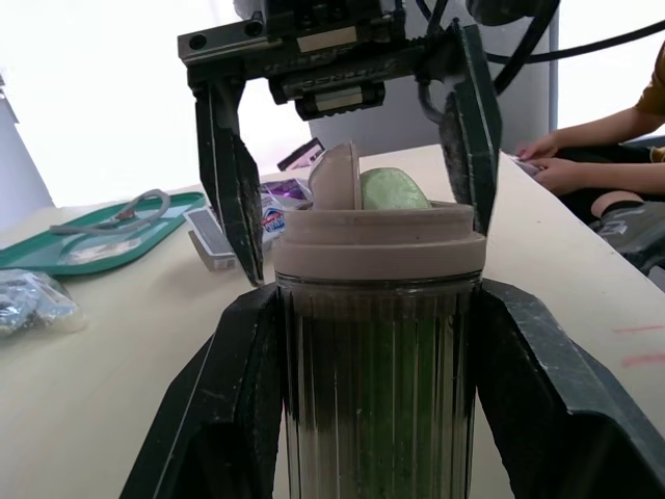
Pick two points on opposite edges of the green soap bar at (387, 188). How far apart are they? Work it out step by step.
Real span ≈ 1.3 cm
Opposite edges: (362, 189), (418, 187)
Span in pixels = √((418 - 362)² + (189 - 187)²) = 56 px
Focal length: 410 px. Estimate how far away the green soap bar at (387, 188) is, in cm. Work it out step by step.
Distance from the camera = focal length × real span / span in pixels = 410 × 1.3 / 56 = 9.5 cm
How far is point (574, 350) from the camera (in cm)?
6.2
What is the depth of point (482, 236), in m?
0.080
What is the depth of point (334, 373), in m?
0.077
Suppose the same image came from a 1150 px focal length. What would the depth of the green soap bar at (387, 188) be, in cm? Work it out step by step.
Distance from the camera = focal length × real span / span in pixels = 1150 × 1.3 / 56 = 26.7 cm
